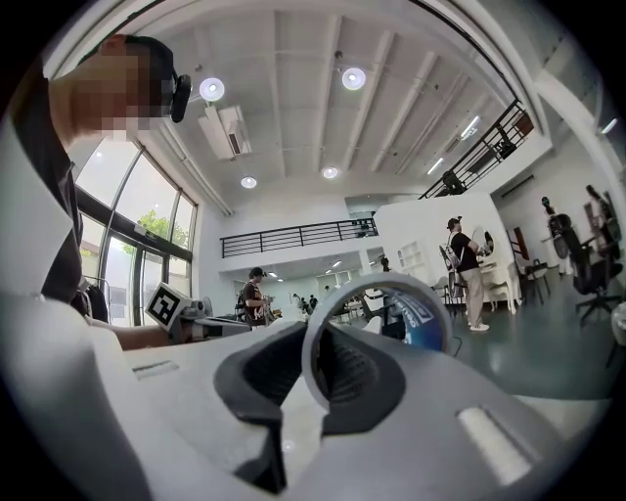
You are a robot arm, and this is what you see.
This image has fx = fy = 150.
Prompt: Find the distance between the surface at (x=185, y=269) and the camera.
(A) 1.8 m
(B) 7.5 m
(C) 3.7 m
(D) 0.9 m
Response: (C) 3.7 m

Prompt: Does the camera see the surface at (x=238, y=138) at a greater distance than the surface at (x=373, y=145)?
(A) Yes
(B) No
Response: (B) No

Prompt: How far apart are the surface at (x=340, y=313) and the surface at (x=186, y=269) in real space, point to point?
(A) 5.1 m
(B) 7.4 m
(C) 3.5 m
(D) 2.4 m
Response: (A) 5.1 m

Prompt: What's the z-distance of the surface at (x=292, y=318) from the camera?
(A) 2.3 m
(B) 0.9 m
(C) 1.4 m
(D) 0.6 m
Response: (A) 2.3 m

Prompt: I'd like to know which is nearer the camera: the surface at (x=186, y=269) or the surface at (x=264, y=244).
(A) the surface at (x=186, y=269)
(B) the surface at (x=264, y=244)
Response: (A) the surface at (x=186, y=269)

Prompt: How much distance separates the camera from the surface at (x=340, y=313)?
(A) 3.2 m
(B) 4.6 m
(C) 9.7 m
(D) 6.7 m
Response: (B) 4.6 m

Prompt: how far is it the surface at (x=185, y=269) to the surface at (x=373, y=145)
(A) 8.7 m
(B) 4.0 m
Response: (A) 8.7 m

